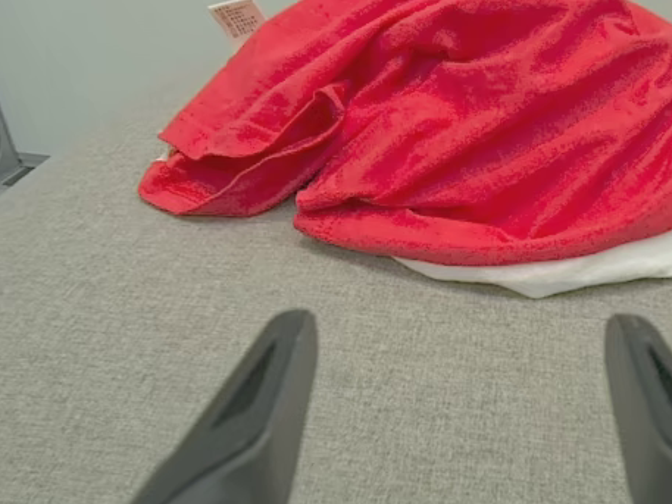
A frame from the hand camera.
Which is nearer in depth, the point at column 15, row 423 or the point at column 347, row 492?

The point at column 347, row 492

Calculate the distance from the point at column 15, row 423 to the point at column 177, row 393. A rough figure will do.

~5 centimetres

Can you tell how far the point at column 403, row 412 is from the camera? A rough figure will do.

~23 centimetres

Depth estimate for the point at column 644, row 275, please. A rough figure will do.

~26 centimetres

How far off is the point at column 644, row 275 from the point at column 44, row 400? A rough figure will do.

~21 centimetres

